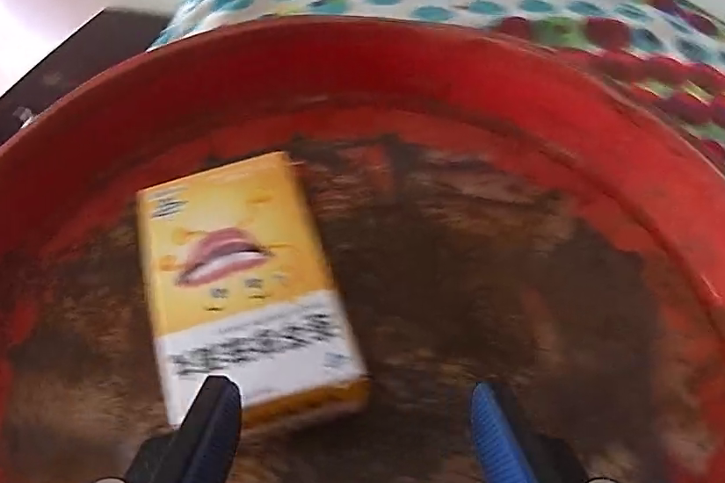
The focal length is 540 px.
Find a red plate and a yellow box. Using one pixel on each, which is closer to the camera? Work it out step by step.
Red plate: pixel (518, 225), depth ≈ 19.9 cm
Yellow box: pixel (243, 300), depth ≈ 14.7 cm
Depths: 14.7 < 19.9
Closer to the camera: yellow box
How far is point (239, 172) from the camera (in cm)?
17.4
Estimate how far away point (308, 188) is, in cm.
21.0
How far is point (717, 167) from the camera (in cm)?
16.8
